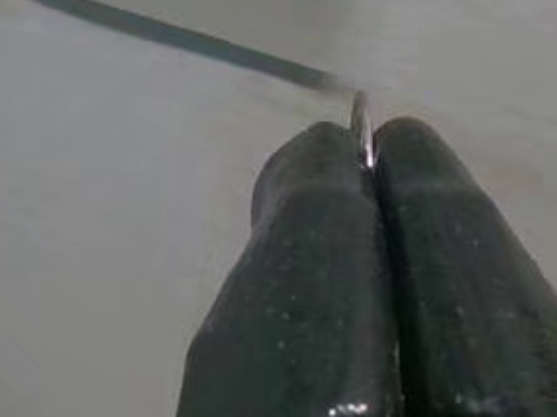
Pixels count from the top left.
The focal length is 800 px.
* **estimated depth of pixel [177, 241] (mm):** 415
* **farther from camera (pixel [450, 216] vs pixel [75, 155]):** pixel [75, 155]
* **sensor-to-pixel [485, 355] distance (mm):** 62
